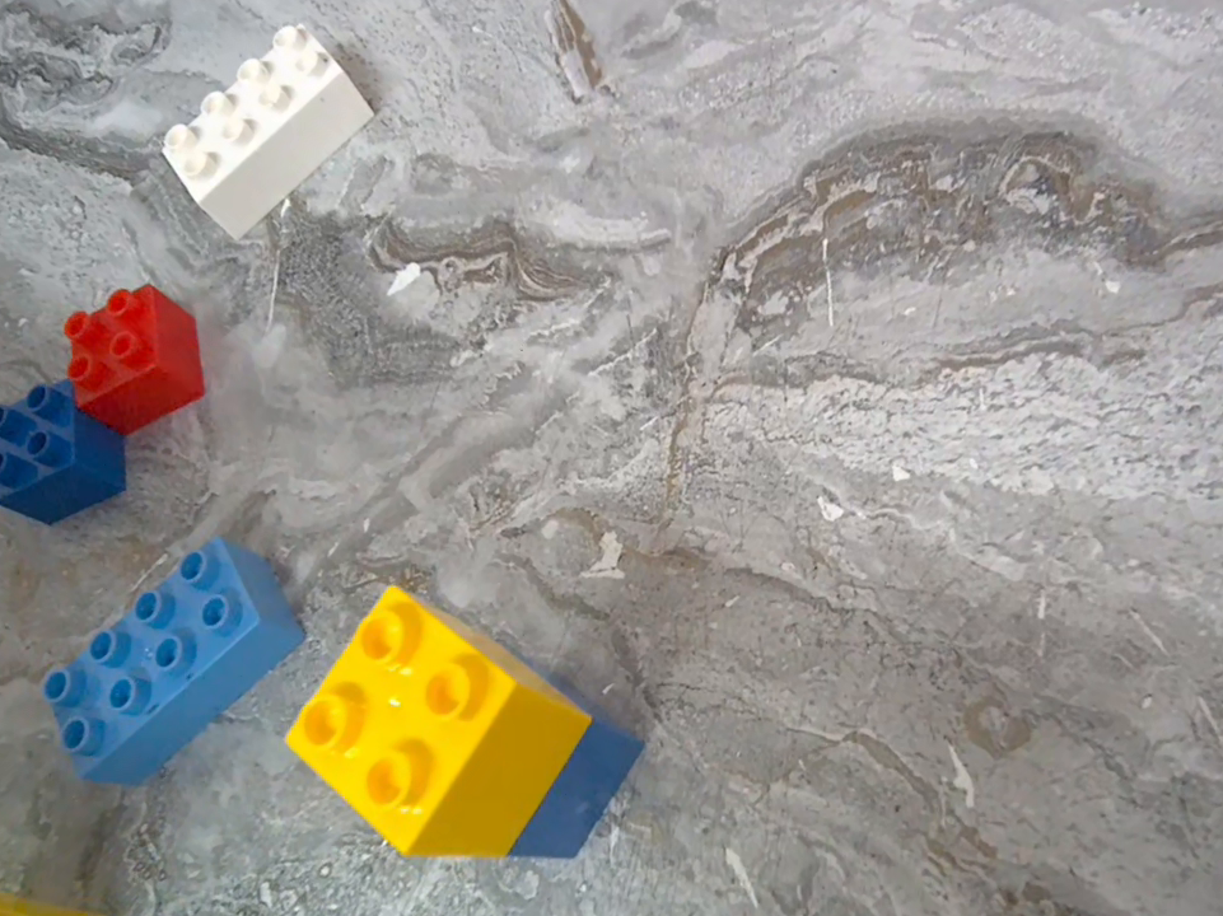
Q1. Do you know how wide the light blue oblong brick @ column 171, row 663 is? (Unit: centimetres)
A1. Roughly 4 cm.

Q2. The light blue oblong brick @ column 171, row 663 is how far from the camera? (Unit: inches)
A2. I'd say 9 in.

